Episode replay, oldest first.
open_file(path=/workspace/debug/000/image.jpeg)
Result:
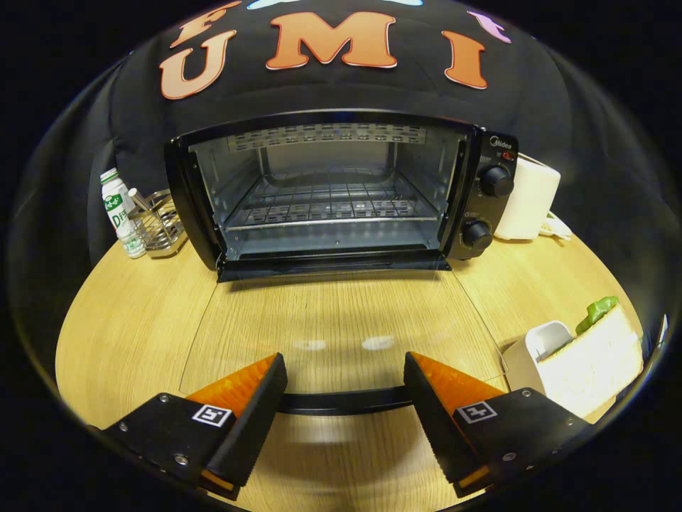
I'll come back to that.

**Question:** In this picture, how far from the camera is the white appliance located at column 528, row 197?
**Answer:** ~258 millimeters

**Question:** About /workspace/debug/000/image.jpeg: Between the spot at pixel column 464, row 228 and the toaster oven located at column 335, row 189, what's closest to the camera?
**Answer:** The spot at pixel column 464, row 228

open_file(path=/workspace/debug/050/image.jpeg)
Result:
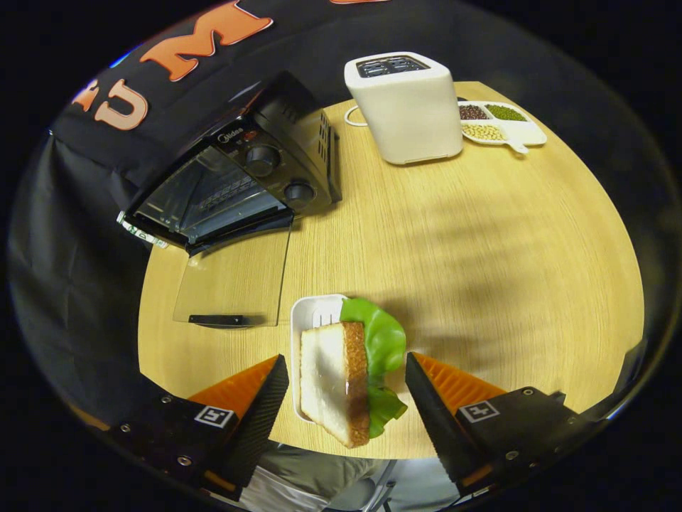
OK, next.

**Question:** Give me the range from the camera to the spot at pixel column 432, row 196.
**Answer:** ~267 millimeters

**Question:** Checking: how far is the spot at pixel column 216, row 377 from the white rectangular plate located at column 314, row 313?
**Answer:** ~246 millimeters

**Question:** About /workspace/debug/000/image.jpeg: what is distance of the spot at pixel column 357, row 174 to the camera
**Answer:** ~388 millimeters

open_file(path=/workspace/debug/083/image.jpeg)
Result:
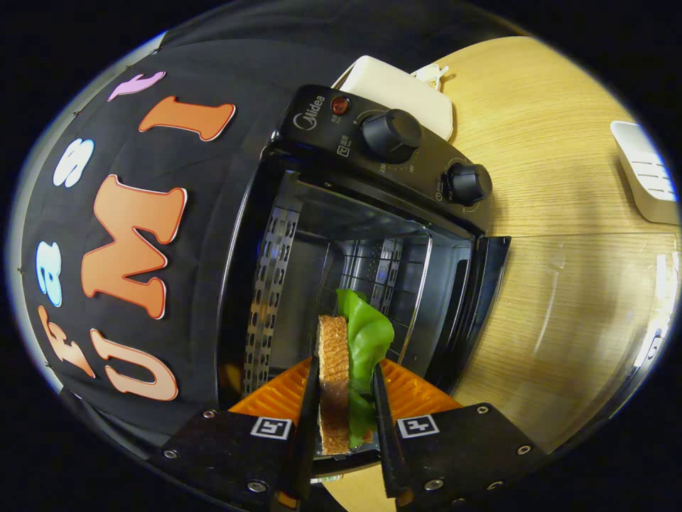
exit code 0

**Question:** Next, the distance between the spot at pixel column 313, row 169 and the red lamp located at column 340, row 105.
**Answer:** ~46 millimeters

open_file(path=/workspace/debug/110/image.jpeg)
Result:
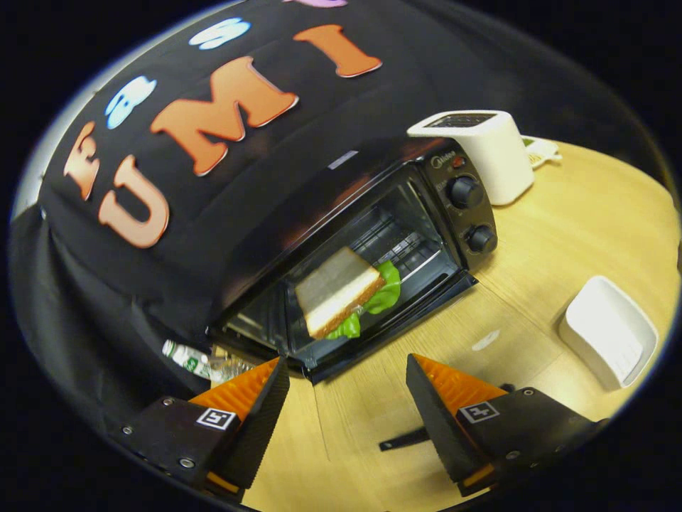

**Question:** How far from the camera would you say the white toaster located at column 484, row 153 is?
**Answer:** ~245 millimeters

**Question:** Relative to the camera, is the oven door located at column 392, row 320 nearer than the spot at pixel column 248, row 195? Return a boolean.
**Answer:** True

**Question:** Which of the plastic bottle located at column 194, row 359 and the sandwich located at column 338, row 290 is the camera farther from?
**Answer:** The plastic bottle

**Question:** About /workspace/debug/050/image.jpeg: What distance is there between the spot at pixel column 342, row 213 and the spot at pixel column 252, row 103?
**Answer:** ~201 millimeters

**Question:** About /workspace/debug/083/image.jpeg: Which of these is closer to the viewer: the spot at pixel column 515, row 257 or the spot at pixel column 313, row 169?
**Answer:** The spot at pixel column 313, row 169

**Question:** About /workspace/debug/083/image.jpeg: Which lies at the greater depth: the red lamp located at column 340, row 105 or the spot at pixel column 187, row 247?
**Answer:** The spot at pixel column 187, row 247

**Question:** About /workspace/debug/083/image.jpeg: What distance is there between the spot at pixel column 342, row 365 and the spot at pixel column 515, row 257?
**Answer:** ~162 millimeters

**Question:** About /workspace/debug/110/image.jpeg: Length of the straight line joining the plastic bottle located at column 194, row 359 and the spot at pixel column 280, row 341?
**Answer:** ~227 millimeters

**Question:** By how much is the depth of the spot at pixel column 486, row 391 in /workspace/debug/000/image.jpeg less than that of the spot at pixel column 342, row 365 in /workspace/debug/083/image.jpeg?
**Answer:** 36 millimeters

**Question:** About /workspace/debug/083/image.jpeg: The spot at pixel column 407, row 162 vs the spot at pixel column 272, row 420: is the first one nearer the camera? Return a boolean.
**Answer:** False

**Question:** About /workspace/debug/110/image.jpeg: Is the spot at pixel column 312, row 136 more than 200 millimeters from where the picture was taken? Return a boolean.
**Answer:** True

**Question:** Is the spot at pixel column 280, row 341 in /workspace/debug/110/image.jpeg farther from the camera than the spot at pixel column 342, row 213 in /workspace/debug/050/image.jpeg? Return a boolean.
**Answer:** False

